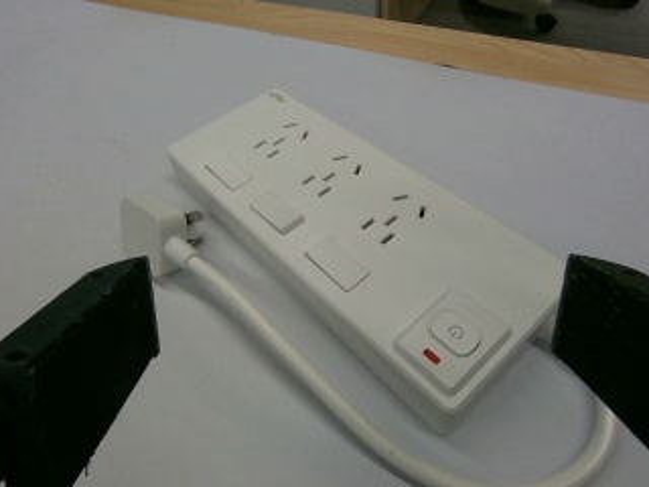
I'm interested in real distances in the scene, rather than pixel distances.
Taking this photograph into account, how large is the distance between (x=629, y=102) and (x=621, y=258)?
5.27 inches

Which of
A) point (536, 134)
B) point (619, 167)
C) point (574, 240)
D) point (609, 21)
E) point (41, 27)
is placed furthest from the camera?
point (609, 21)

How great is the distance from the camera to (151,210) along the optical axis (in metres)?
0.21

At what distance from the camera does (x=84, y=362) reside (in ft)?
0.22

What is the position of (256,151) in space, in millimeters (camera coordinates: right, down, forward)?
(-39, -53, 251)

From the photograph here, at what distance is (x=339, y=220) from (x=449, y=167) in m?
0.09

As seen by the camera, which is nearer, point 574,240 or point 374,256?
point 374,256

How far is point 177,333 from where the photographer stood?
209 millimetres

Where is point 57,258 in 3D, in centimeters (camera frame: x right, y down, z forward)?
(-15.1, 0.9, 24.6)

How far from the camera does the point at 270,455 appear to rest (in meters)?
0.17

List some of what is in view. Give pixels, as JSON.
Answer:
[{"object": "white cord", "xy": [293, 352]}]

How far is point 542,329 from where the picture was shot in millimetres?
183

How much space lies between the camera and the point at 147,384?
19.3cm

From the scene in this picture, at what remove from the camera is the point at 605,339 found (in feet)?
0.27

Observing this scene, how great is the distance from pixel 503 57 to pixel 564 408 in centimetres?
30.1

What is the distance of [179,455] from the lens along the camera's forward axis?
17.4cm

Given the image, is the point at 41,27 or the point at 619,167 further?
the point at 41,27

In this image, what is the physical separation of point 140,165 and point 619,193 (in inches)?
11.36
